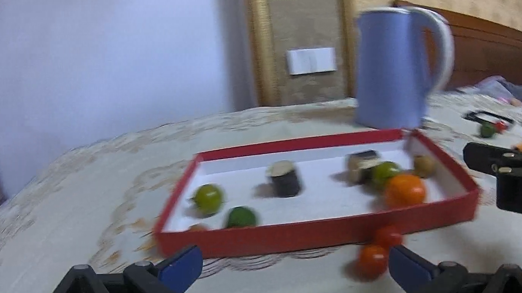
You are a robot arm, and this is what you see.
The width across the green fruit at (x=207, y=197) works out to 1.2 inches.
